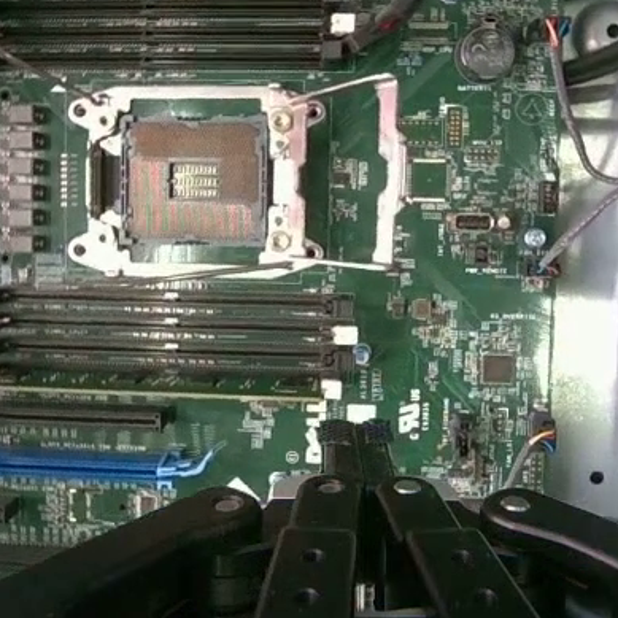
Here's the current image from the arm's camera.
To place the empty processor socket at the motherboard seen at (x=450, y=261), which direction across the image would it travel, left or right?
right
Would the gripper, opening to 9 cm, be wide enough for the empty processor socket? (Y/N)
Y
